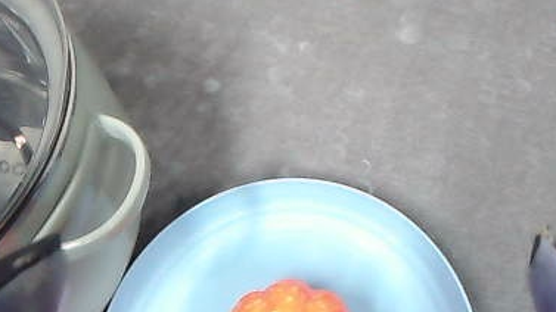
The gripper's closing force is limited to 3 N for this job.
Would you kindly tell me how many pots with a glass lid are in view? One
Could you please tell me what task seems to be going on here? Handling toy or real food near a pot
Say whether I should move up or down, in my camera's view, to point at the blue plate at 407,289. Down.
I need to center on the blue plate at 407,289. Shift left or right? Right.
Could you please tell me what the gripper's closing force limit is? The gripper's closing force limit is 3 N.
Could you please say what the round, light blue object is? A plate
Would the gripper still be short of the blue plate at 407,289 after advancing 10 cm in the direction it points? Yes.
